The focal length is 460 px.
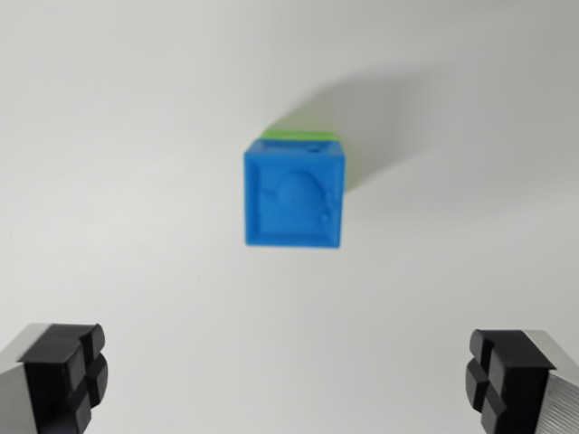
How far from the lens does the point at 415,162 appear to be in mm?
348

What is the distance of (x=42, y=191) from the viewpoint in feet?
1.178

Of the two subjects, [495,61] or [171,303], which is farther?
[171,303]

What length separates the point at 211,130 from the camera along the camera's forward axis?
0.343 m

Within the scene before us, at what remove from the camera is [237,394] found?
41.2 cm

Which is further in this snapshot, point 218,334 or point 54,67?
point 218,334

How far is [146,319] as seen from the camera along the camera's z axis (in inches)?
15.39

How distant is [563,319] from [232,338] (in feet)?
0.912

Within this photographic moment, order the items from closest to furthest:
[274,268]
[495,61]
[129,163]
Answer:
[495,61]
[129,163]
[274,268]

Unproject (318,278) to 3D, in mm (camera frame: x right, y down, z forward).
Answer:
(18, 50, 377)

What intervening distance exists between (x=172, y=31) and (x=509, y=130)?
253mm

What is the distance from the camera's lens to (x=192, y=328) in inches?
15.46

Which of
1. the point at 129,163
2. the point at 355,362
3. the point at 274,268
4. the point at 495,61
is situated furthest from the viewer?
the point at 355,362

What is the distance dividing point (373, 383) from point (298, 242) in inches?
8.25

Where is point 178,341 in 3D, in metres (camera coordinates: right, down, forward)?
(-0.102, 0.106, 0.397)

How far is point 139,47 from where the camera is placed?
32.6 cm

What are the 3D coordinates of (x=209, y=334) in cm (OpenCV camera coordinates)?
(-7.5, 9.9, 39.4)

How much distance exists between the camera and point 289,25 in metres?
0.321

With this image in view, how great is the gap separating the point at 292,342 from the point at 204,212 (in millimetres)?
136

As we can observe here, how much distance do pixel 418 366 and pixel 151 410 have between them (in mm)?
242

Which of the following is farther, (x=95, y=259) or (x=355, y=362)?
(x=355, y=362)

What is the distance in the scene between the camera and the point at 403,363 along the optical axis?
39.9 cm

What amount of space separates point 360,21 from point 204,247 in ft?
0.677
